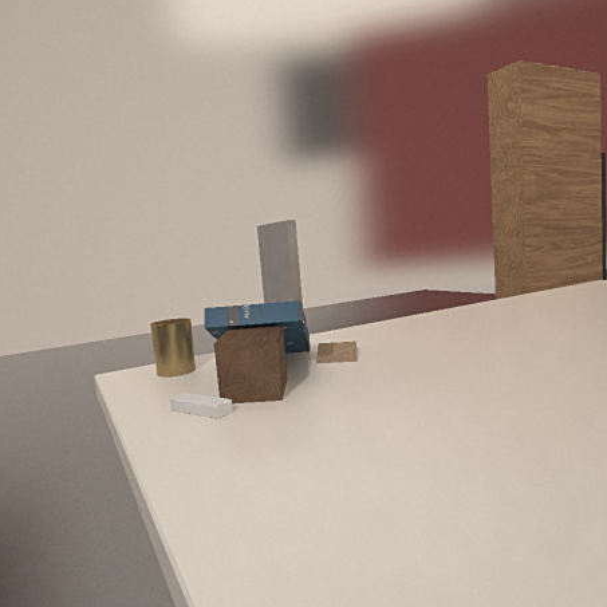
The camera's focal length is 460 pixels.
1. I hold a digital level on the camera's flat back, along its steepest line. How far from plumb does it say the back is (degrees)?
Around 7°.
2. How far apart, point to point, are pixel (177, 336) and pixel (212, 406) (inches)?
Around 7.3 inches.
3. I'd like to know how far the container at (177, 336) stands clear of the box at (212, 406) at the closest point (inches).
Around 4.8 inches.
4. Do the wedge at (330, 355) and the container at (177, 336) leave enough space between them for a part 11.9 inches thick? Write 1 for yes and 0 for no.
0
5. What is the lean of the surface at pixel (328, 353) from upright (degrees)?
Around 75°.
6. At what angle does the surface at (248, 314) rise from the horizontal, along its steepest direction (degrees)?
Around 65°.
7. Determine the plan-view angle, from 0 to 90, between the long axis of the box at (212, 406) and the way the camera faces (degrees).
Around 57°.
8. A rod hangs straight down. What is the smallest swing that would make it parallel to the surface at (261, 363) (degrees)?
Around 0°.
